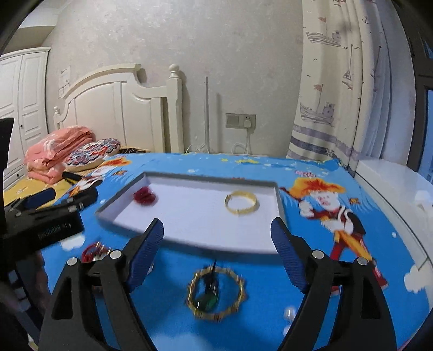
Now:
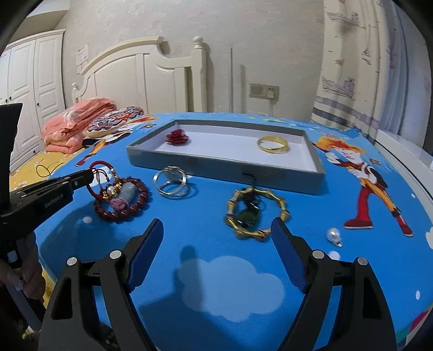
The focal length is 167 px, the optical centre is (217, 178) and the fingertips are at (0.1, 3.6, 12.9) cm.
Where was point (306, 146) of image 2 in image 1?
[276, 202]
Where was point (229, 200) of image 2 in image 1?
[189, 283]
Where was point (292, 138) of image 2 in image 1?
[262, 192]
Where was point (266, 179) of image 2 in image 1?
[226, 258]
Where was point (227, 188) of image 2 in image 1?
[188, 267]
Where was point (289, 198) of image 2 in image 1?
[250, 275]
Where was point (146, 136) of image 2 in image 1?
[115, 195]
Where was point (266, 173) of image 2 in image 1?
[225, 254]
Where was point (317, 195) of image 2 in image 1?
[279, 267]
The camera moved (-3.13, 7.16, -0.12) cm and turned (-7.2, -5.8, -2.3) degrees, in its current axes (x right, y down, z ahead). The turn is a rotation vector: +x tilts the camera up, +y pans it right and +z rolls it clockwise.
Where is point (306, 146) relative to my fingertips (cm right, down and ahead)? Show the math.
Same point in image 1: (276, 202)
Lens distortion: too large to triangulate
Depth ~ 26.9 cm
Right of the camera ~ 16.1 cm
Down from the camera ~ -5.7 cm
Offset = (right, down, depth) - fingertips = (16.1, -5.7, 26.9) - (0.1, 3.6, 12.9) = (16.0, -9.3, 14.0) cm
If I closed now, would that point be between the fingertips? no
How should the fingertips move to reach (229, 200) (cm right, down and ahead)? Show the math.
Same point in image 1: (189, 283)
Lens distortion: too large to triangulate
Depth ~ 17.5 cm
Right of the camera = (x - centre x) * depth / focal length = (229 - 217) * 17.5 / 167 = 1.3 cm
Down from the camera = (y - centre y) * depth / focal length = (200 - 178) * 17.5 / 167 = 2.3 cm
Offset = (right, down, depth) - fingertips = (1.3, 2.3, 17.5) - (0.1, 3.6, 12.9) = (1.2, -1.3, 4.6) cm
If I closed now, would that point be between the fingertips? no
